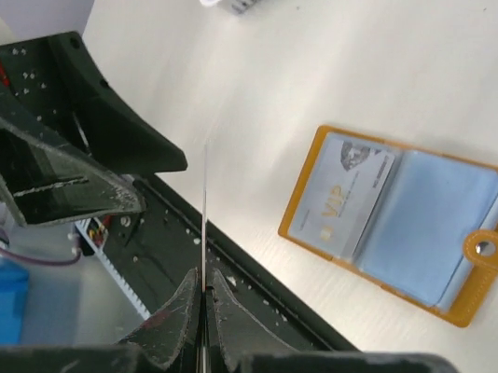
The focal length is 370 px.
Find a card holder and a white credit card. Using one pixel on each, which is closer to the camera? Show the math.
Card holder: at (414, 227), depth ≈ 25.2 cm
White credit card: at (352, 169), depth ≈ 28.7 cm
Depths: 25.2 < 28.7
Closer to the camera: card holder
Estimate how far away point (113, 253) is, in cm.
49.4
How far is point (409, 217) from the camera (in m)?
0.255
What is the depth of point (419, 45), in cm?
27.0
